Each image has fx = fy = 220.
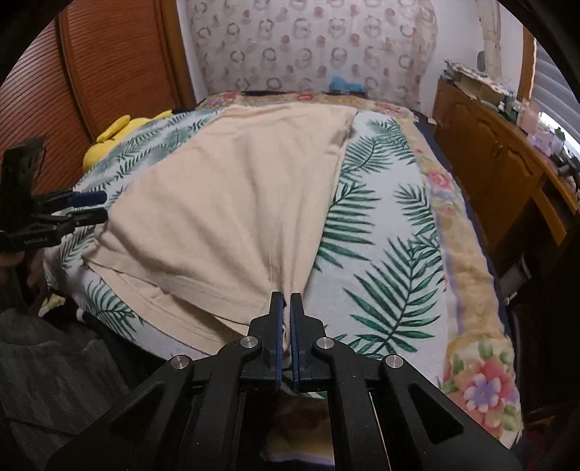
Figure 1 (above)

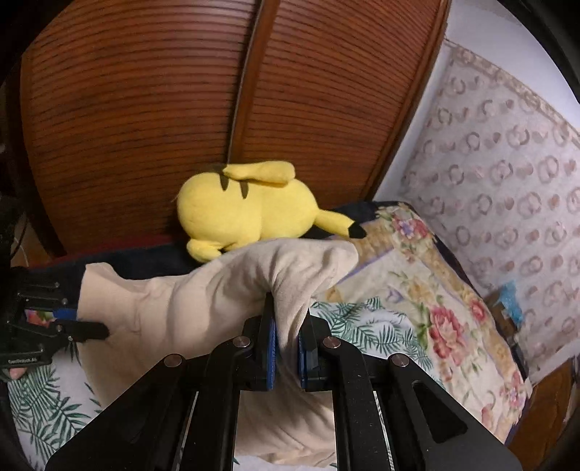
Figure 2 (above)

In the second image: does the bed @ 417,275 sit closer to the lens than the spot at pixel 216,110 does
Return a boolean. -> False
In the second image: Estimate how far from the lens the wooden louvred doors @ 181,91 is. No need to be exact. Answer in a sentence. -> Seen from the camera, the wooden louvred doors @ 181,91 lie at a depth of 44 centimetres.
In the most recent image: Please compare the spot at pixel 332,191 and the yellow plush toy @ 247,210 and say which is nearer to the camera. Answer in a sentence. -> In the comparison between the spot at pixel 332,191 and the yellow plush toy @ 247,210, the closer to the camera is the yellow plush toy @ 247,210.
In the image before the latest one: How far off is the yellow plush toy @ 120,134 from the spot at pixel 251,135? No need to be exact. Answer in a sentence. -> The spot at pixel 251,135 and the yellow plush toy @ 120,134 are 86 centimetres apart.
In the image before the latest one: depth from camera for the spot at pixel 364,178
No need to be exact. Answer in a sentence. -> The spot at pixel 364,178 lies at roughly 25 centimetres from the camera.
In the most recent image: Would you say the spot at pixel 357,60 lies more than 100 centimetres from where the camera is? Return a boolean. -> False
